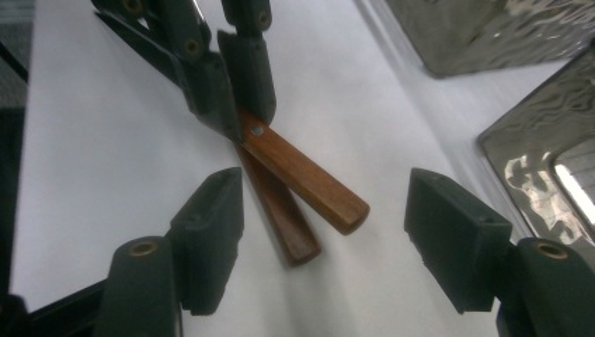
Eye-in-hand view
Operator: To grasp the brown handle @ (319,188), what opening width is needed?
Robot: A grasp on the brown handle @ (319,188) requires a jaw opening of about 1.3 cm.
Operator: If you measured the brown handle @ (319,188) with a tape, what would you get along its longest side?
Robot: Measured along its longest side, the brown handle @ (319,188) is about 6.9 cm.
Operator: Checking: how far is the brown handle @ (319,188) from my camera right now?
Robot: The brown handle @ (319,188) is at a depth of 11.0 cm.
